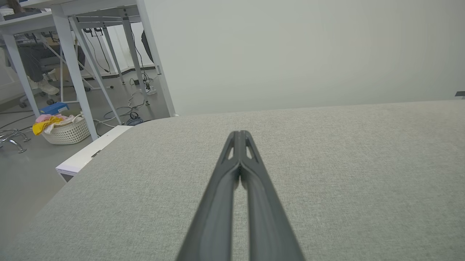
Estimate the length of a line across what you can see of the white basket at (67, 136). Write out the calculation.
Real size ~ 12.8 cm
Opposite edges: (62, 126), (71, 144)
Apparent size = sqrt((71 - 62)**2 + (144 - 126)**2) = 20 px
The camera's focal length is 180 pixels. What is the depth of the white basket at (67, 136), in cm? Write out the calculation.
Depth = focal length * real size / apparent size = 180 * 12.8 / 20 = 115.2 cm
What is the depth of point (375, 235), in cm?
18.3
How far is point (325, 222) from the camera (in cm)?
20.1
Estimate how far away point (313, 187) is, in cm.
24.0
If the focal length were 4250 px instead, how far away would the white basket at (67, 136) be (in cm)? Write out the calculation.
Depth = focal length * real size / apparent size = 4250 * 12.8 / 20 = 2720.0 cm
